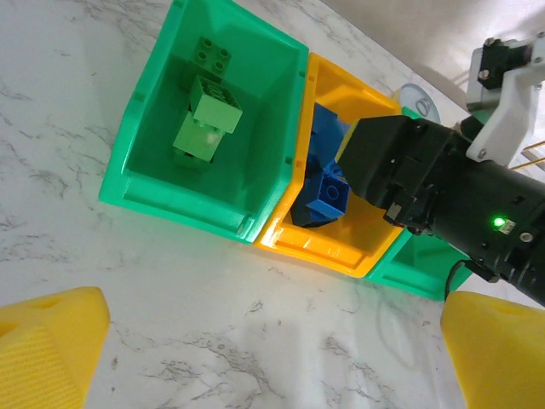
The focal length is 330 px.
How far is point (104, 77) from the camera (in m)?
0.28
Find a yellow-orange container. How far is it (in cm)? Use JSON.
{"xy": [356, 238], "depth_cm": 33.6}
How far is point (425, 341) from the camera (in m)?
0.38
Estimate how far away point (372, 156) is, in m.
0.22
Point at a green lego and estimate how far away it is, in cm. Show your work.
Location: (209, 61)
Opposite edges: (189, 60), (222, 77)
Size in the image = sqrt((222 - 189)^2 + (77 - 60)^2) = 37 px
True size: about 3.1 cm
Distance from the camera = focal length * true size / size in the image = 330 * 3.1 / 37 = 27.6 cm
